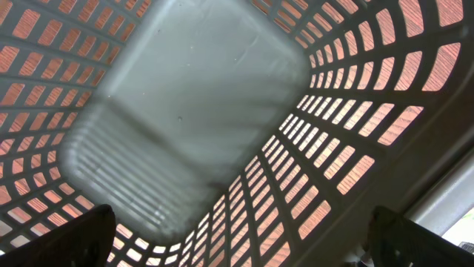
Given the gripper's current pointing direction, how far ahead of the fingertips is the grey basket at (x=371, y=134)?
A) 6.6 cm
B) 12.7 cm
A
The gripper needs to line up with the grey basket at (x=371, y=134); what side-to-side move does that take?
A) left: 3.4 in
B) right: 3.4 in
B
